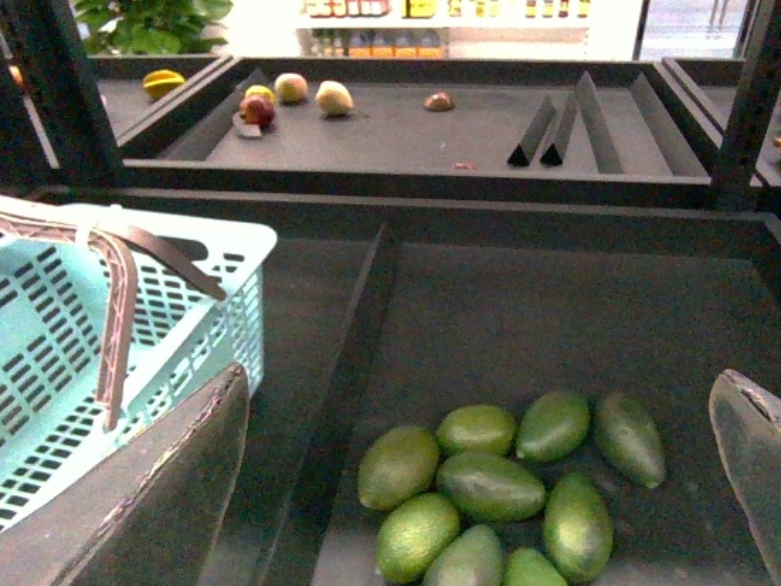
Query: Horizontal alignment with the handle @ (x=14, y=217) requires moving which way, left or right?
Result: left
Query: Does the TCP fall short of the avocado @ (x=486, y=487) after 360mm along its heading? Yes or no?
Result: no
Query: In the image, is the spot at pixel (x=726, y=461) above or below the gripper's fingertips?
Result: below
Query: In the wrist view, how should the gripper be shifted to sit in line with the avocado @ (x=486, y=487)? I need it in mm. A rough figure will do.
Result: 40 right, 358 down
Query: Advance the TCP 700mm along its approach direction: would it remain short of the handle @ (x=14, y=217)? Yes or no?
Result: no
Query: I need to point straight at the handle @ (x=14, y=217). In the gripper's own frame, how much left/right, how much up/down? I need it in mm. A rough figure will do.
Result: 309 left, 104 down
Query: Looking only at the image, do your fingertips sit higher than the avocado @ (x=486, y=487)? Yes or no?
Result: yes
